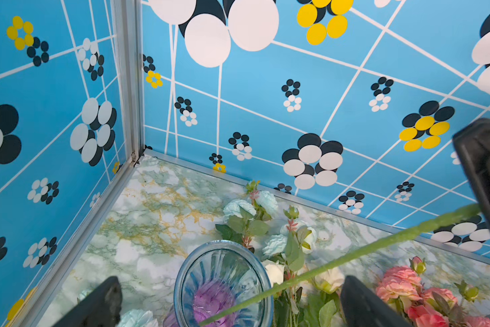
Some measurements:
Question: Sorting objects by depth in ascending order, with depth measured from the camera, which comes first, the vase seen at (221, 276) or the blue flower seen at (232, 208)?
Answer: the vase

Question: Suppose the wrist-camera picture is spun 180 degrees. Of the vase or the blue flower seen at (232, 208), which ends up closer to the image's top?
Answer: the vase

